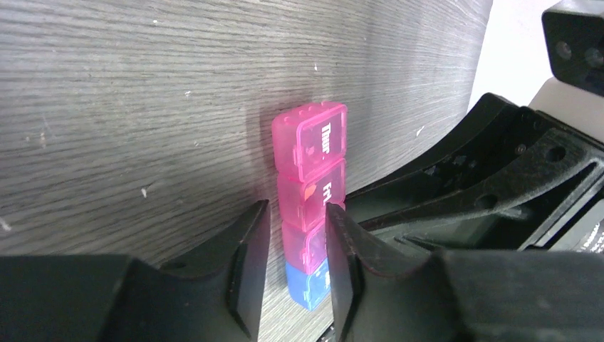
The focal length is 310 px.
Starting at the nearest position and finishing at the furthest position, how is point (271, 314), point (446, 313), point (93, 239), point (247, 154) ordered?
1. point (446, 313)
2. point (93, 239)
3. point (247, 154)
4. point (271, 314)

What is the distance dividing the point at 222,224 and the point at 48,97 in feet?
0.256

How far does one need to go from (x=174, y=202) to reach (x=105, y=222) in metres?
0.023

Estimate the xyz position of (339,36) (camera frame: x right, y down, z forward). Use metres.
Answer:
(0.021, -0.076, 0.172)

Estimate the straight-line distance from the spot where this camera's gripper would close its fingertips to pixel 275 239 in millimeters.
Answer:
29

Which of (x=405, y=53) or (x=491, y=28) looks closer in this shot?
(x=405, y=53)

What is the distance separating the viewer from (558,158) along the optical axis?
0.132 metres

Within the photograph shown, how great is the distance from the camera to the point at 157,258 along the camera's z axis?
0.369 feet

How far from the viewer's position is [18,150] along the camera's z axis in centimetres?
7.4

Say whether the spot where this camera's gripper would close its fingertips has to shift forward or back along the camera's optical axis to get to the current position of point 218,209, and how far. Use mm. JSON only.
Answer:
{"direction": "back", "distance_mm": 18}

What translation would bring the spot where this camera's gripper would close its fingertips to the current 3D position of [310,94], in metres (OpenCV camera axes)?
(0.008, -0.059, 0.015)

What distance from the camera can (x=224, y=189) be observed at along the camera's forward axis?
131 millimetres

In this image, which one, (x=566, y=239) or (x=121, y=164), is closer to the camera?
(x=121, y=164)

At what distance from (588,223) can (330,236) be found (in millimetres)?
118

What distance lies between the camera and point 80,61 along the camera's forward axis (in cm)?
7.9

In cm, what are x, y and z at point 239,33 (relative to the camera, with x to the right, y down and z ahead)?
(-2.4, -5.3, 11.7)

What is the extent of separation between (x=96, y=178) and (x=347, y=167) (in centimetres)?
16.0

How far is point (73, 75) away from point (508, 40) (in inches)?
25.15

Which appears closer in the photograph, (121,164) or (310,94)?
(121,164)

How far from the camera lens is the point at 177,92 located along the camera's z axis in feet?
0.338

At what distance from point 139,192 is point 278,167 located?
0.201 ft

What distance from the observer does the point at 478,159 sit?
0.572ft

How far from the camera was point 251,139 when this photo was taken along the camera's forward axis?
0.449ft

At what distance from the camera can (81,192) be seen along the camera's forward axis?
0.087 meters

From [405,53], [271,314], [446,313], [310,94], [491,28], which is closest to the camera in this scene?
[446,313]

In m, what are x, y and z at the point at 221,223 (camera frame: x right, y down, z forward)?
(-0.035, 0.023, 0.134)

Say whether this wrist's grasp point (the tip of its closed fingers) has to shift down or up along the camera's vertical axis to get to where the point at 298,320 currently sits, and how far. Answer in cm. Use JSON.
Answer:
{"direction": "down", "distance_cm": 8.7}
